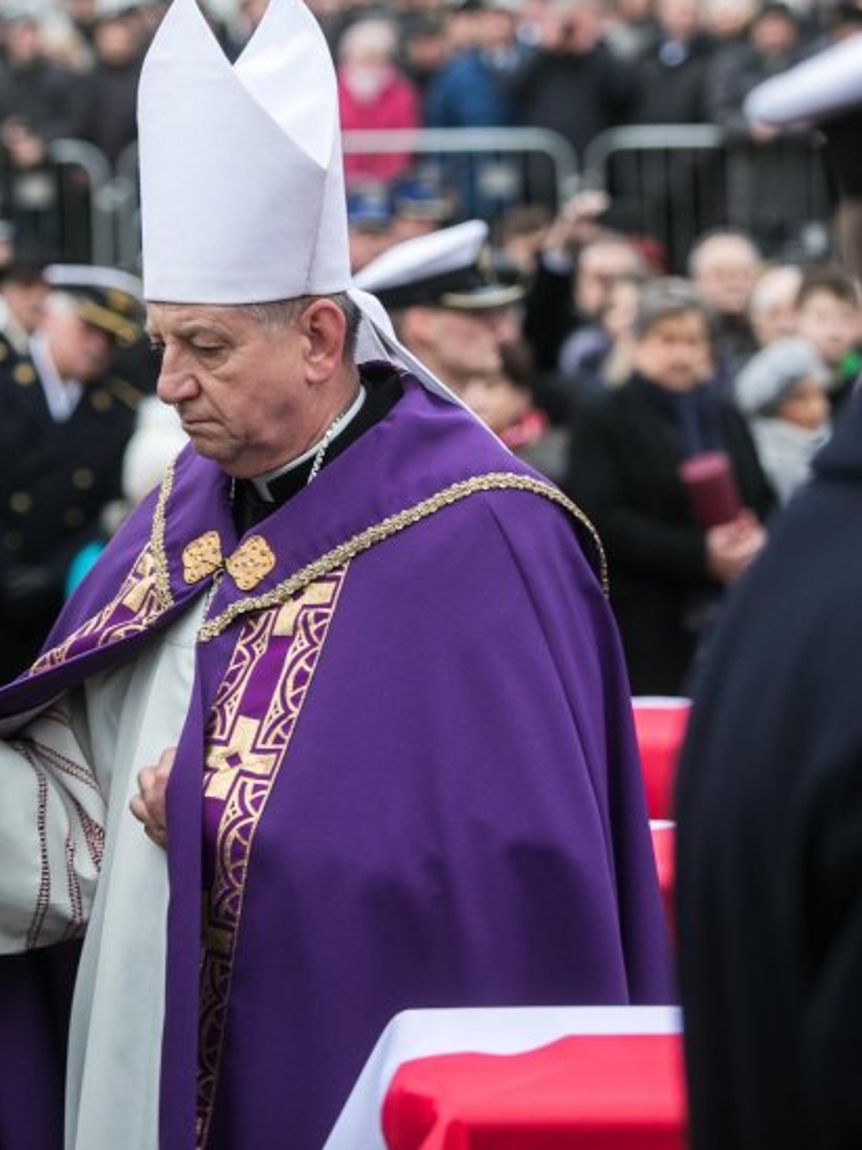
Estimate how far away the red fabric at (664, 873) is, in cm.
421.1
